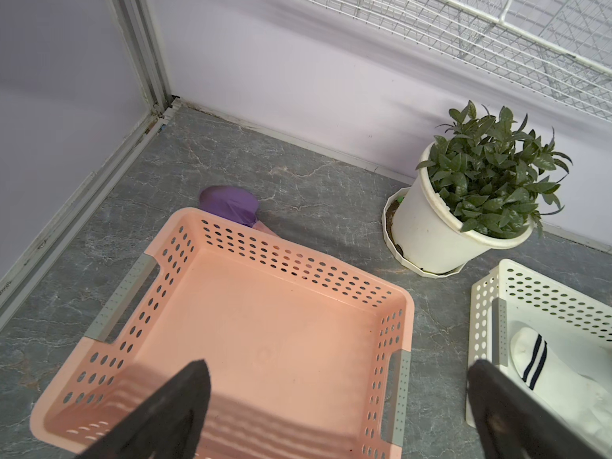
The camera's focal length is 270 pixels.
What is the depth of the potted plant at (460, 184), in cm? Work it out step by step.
Physical span ≈ 16.2 cm
Edges: (420, 159), (531, 229)
Span in pixels = √((531 − 420)² + (229 − 159)²) = 131 px
Distance from the camera = focal length × physical span / span in pixels = 270 × 16.2 / 131 = 33.4 cm
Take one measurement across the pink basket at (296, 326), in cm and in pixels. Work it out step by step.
Physical span ≈ 30.5 cm
Edges: (91, 325), (409, 360)
Span in pixels = √((409 − 91)² + (360 − 325)²) = 320 px
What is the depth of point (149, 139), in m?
0.448
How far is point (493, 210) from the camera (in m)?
0.318
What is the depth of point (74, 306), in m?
0.309
